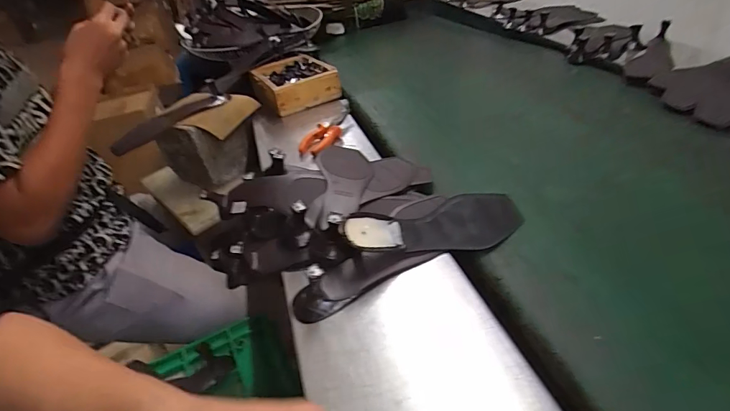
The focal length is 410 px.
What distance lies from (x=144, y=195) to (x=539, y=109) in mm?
940

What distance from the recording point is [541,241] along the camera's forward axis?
524mm

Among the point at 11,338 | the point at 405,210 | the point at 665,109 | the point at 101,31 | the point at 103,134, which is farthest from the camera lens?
the point at 103,134

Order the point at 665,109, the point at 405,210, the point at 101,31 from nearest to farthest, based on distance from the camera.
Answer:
the point at 405,210, the point at 101,31, the point at 665,109

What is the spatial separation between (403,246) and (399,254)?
11 mm

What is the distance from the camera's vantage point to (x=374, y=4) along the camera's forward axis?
5.309 feet

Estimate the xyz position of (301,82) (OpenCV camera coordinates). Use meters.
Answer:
(-0.135, -0.261, 0.871)

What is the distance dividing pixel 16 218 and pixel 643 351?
0.777 meters

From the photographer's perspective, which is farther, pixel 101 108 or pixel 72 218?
pixel 101 108

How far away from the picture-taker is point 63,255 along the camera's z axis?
0.687 metres

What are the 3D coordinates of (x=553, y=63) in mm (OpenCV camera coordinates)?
(443, -333, 966)

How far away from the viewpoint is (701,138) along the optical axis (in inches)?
26.29

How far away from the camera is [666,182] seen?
0.603 m

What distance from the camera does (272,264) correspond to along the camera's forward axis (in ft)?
1.692

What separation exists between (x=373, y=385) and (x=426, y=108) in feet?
1.949

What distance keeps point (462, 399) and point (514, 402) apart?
0.043 meters

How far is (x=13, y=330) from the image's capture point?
0.289 meters

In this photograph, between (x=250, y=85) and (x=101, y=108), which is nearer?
(x=250, y=85)

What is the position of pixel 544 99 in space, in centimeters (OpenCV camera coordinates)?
(35.9, -21.1, 82.1)

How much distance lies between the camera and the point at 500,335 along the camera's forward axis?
401 millimetres

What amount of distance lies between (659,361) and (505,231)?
0.211 metres

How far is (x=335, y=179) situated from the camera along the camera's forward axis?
57.6cm

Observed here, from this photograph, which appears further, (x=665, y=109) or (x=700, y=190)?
(x=665, y=109)
